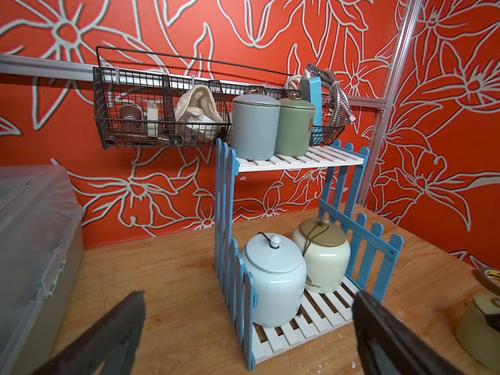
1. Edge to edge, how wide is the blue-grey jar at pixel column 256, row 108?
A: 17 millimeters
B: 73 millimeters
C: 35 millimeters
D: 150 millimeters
B
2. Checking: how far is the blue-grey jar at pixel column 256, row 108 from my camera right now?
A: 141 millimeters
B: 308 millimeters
B
